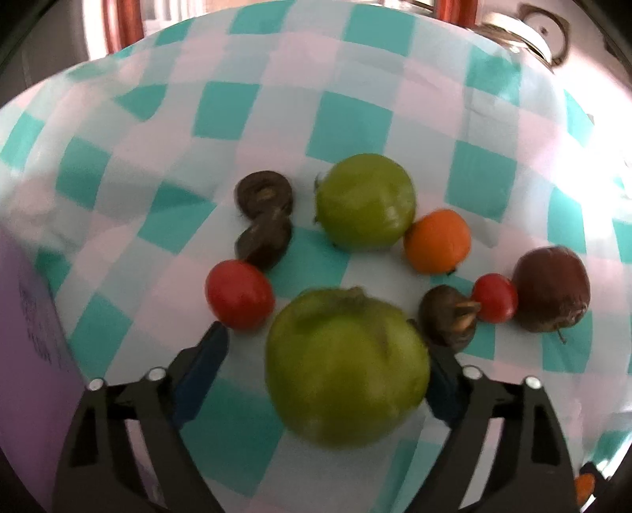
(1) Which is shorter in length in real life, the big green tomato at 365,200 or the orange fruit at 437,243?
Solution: the orange fruit
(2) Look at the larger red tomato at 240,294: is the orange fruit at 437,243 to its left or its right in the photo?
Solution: right
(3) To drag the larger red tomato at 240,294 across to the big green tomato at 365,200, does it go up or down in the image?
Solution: up
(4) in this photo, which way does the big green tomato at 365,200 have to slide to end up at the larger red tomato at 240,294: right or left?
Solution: left
